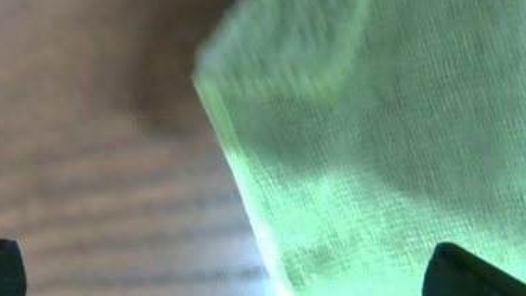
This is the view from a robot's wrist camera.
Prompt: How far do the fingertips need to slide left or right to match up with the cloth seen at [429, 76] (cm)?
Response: Roughly 5.2 cm right.

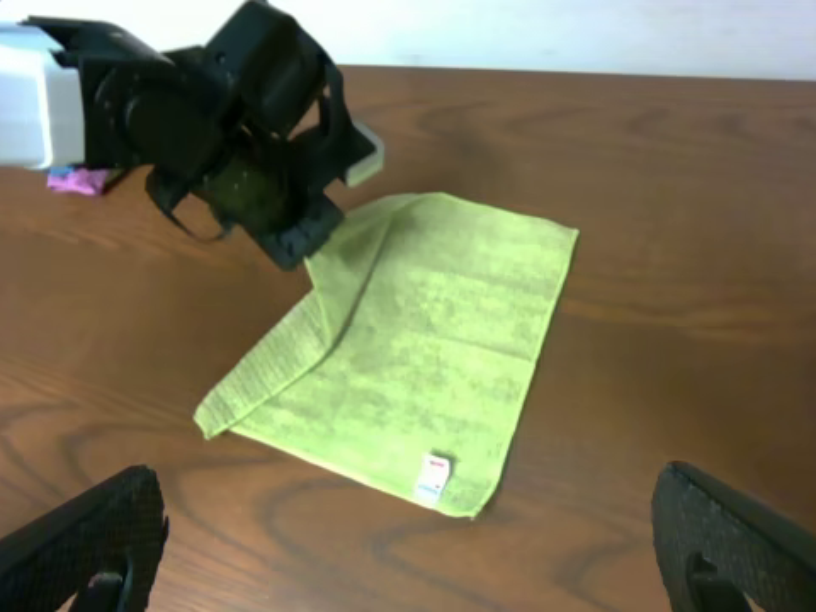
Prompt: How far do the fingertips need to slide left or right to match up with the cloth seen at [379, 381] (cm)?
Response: Roughly 2.0 cm left.

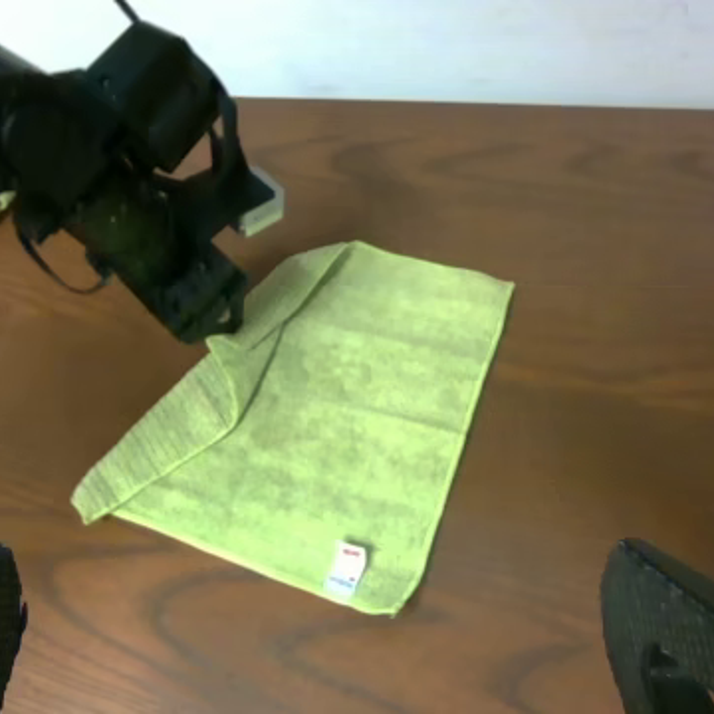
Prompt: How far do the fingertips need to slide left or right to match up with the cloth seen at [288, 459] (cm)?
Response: Roughly 1.2 cm left.

